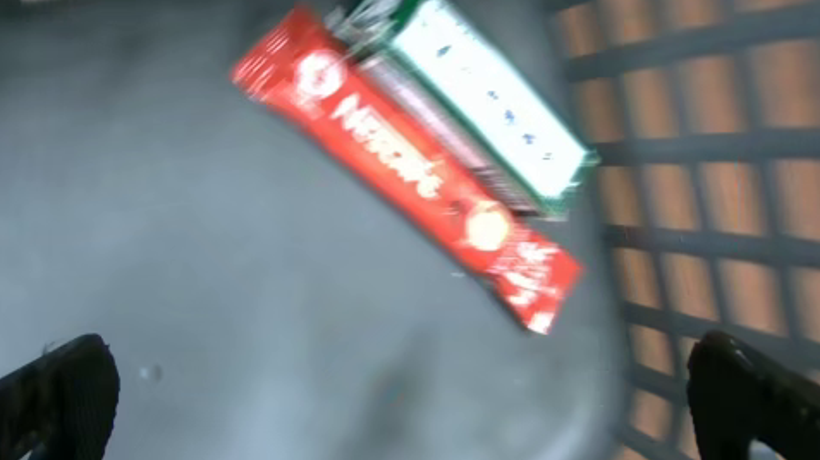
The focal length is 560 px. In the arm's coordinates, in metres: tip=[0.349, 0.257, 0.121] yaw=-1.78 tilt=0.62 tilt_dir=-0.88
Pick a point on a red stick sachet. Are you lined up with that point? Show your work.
Red stick sachet: pixel (422, 175)
Going straight down, the gripper lands at: (277, 270)
Error right in the image ≈ 0.050 m
Error up in the image ≈ 0.032 m
Image right, in the arm's axes = (cos(yaw), sin(yaw)) = (cos(-1.78), sin(-1.78)) = (-0.208, -0.978)
Image up, in the arm's axes = (-sin(yaw), cos(yaw)) = (0.978, -0.208)
Move = error right × image right + error up × image up = 0.050 × (-0.208, -0.978) + 0.032 × (0.978, -0.208) = (0.021, -0.056) m
Goal = tip + move = (0.349, 0.257) + (0.021, -0.056) = (0.370, 0.201) m
Length of the move = √(0.021² + (-0.056)²) = 0.060 m
Lined up (within 0.02 m)? 0.060 ≥ 0.02, so no
